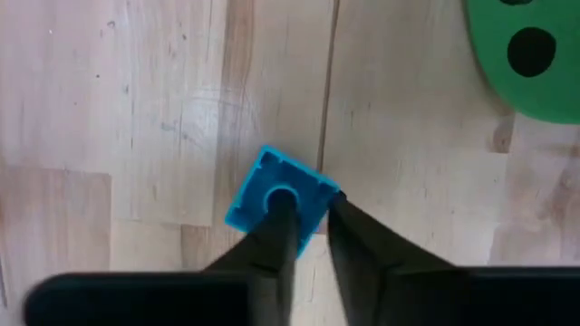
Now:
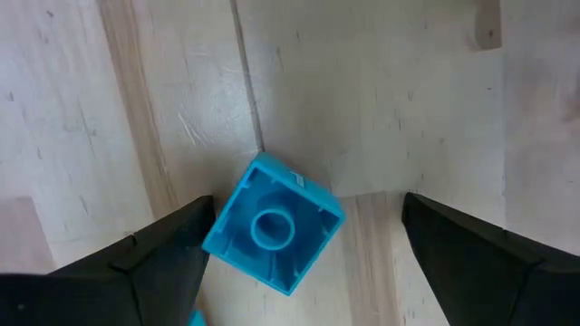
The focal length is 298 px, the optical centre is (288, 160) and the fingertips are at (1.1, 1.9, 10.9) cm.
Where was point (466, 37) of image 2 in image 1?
[486, 141]
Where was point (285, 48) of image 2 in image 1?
[357, 112]
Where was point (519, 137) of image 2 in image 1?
[508, 222]
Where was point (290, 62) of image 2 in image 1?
[358, 124]
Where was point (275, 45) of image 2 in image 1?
[350, 108]
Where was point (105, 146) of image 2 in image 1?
[191, 149]
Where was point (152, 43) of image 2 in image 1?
[258, 79]
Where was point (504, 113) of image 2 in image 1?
[501, 201]
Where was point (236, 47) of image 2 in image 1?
[321, 103]
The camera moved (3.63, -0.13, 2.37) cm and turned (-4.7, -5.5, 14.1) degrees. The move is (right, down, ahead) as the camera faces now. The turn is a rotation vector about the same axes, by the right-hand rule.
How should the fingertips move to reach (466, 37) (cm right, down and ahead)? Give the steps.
Same point in image 1: (486, 141)
Lens distortion: small
Corrected for the turn = (486, 141) rotated by (4.7, 5.5, -14.1) degrees = (519, 58)
Shift in x = 519 - 466 = 53 px
Pixels from centre = 519 - 288 = 231 px
Depth = (focal length × move right - pixels from centre × move ahead) / shift = (298 × 3.63 - 231 × 2.37) / 53 = (1081.74 - 547.47) / 53 = 534.27 / 53 = 10.1 cm
Right of the camera = (x - centre x) × depth / focal length = (466 - 288) × 10.1 / 298 = 6.0 cm
Down from the camera = (y - centre y) × depth / focal length = (37 - 160) × 10.1 / 298 = -4.2 cm
Offset = (right, down, depth) - fingertips = (6.0, -4.2, 10.1) - (1.1, 1.9, 10.9) = (4.9, -6.1, -0.8) cm
Would closing now pinch that exact spot? no
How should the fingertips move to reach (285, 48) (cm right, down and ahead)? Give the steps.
Same point in image 1: (357, 112)
Lens distortion: small
Corrected for the turn = (357, 112) rotated by (4.7, 5.5, -14.1) degrees = (372, 65)
Shift in x = 372 - 285 = 87 px
Pixels from centre = 372 - 288 = 84 px
Depth = (focal length × move right - pixels from centre × move ahead) / shift = (298 × 3.63 - 84 × 2.37) / 87 = (1081.74 - 199.08) / 87 = 882.66 / 87 = 10.1 cm
Right of the camera = (x - centre x) × depth / focal length = (285 - 288) × 10.1 / 298 = -0.1 cm
Down from the camera = (y - centre y) × depth / focal length = (48 - 160) × 10.1 / 298 = -3.8 cm
Offset = (right, down, depth) - fingertips = (-0.1, -3.8, 10.1) - (1.1, 1.9, 10.9) = (-1.2, -5.7, -0.8) cm
Would closing now pinch that exact spot? no
